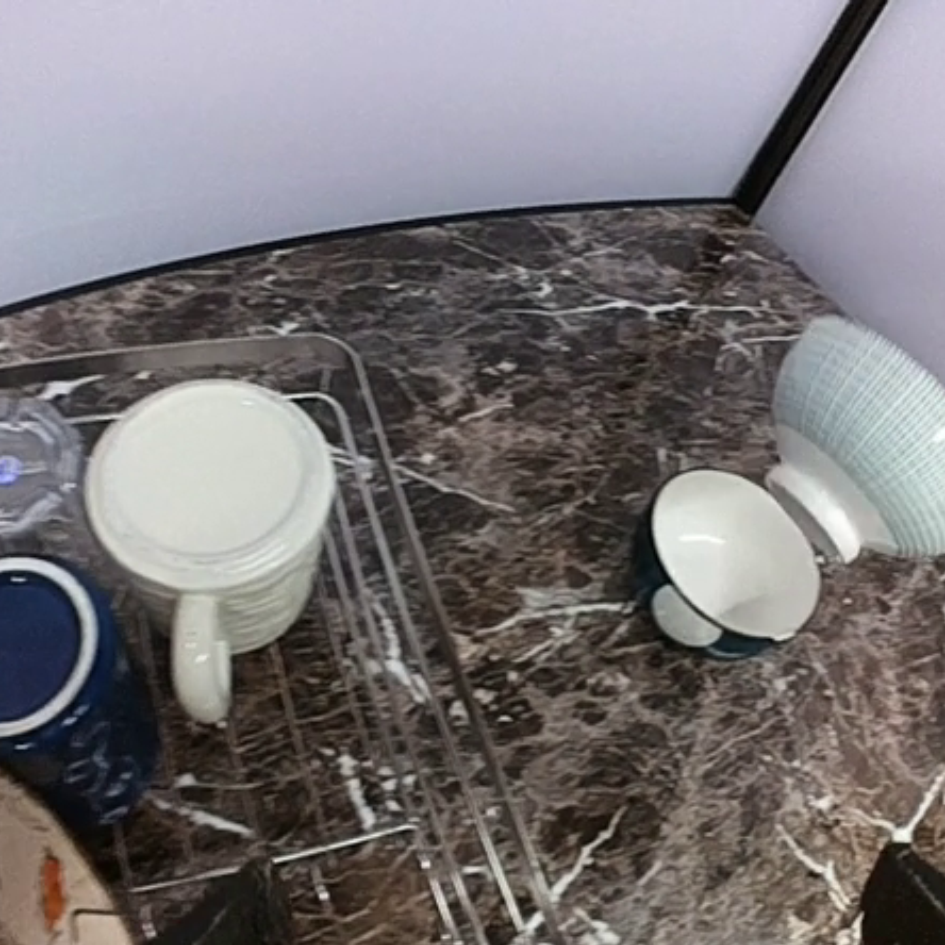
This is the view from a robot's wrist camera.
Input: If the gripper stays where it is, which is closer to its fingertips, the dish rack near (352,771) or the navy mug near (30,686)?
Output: the navy mug
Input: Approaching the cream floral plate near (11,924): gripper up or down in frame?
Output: down
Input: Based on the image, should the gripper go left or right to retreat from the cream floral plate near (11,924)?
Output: right
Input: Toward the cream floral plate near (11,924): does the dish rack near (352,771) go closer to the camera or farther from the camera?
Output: closer
